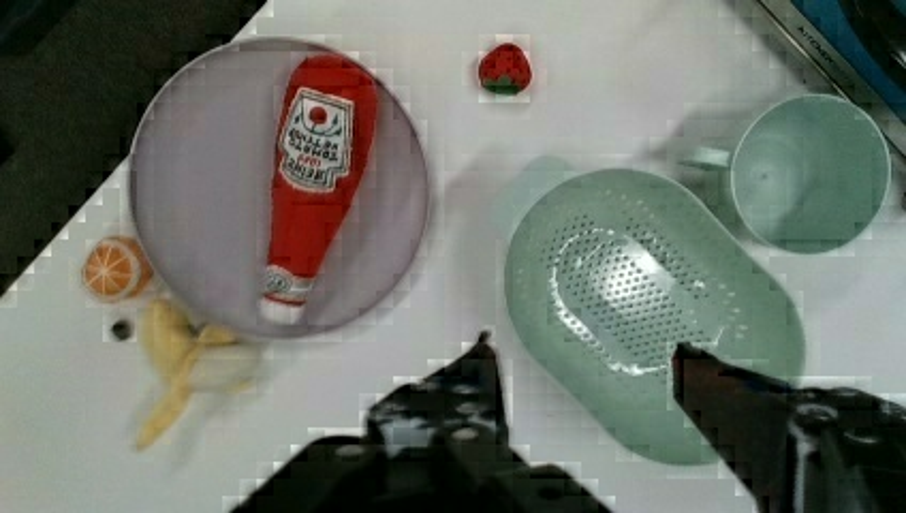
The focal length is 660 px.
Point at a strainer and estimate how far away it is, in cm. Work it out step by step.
Pixel: (642, 289)
Opposite edges: (568, 388), (725, 230)
Apparent size = sqrt((725 - 568)**2 + (388 - 230)**2) = 223 px
Physical size ~ 17.4 cm
Depth = focal length * physical size / apparent size = 660 * 17.4 / 223 = 51.5 cm
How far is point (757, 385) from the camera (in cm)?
14.2
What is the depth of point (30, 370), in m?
0.57
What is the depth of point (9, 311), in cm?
56.8
